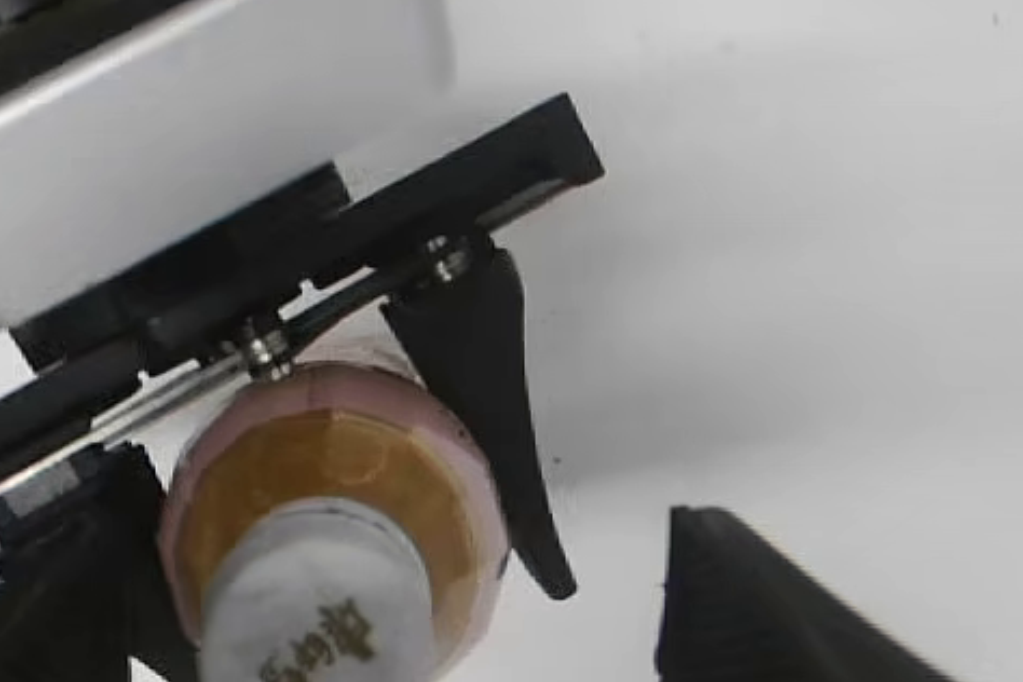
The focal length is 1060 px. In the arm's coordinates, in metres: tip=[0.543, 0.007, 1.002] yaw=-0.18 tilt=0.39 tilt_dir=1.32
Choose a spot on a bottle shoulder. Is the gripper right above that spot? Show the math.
Bottle shoulder: at (342, 465)
Spot straight below the gripper: (396, 562)
Offset right in the image: about -0.008 m
Offset up in the image: about 0.008 m
Image right, in the arm's axes = (cos(yaw), sin(yaw)) = (cos(-0.18), sin(-0.18)) = (0.984, -0.179)
Image up, in the arm's axes = (-sin(yaw), cos(yaw)) = (0.179, 0.984)
Move = offset right * image right + offset up * image up = -0.008 * (0.984, -0.179) + 0.008 * (0.179, 0.984) = (-0.006, 0.009) m
Target = tip + move = (0.543, 0.007) + (-0.006, 0.009) = (0.537, 0.016) m
Distance to move = sqrt((-0.006)^2 + 0.009^2) = 0.011 m
Lined up (within 0.02 m)? 0.011 < 0.02, so yes
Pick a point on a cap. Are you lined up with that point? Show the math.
Cap: at (316, 650)
Spot straight below the gripper: (396, 562)
Offset right in the image: about -0.010 m
Offset up in the image: about -0.011 m
Image right, in the arm's axes = (cos(yaw), sin(yaw)) = (cos(-0.18), sin(-0.18)) = (0.984, -0.179)
Image up, in the arm's axes = (-sin(yaw), cos(yaw)) = (0.179, 0.984)
Move = offset right * image right + offset up * image up = -0.010 * (0.984, -0.179) + (-0.011) * (0.179, 0.984) = (-0.012, -0.009) m
Target = tip + move = (0.543, 0.007) + (-0.012, -0.009) = (0.531, -0.002) m
Distance to move = sqrt((-0.012)^2 + (-0.009)^2) = 0.015 m
Lined up (within 0.02 m)? 0.015 < 0.02, so yes
